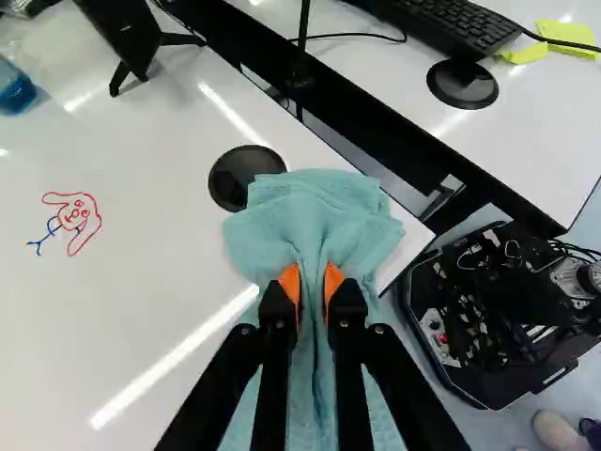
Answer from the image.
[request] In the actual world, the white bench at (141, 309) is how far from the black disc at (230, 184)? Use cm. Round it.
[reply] 15
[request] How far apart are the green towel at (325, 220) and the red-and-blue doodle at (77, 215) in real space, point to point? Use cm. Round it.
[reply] 28
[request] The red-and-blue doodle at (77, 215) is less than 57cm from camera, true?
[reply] yes
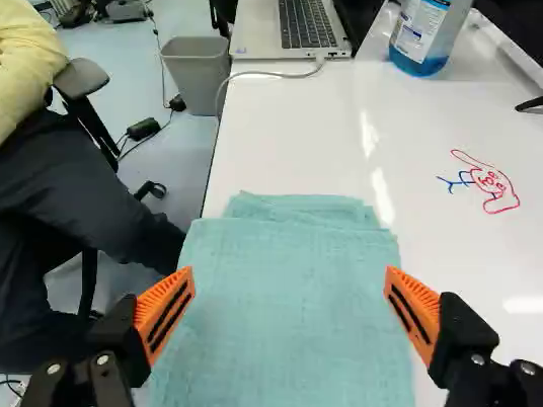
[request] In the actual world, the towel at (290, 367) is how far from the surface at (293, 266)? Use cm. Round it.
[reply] 8
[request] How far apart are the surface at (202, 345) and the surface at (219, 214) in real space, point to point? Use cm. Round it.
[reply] 12
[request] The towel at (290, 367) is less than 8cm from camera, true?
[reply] no
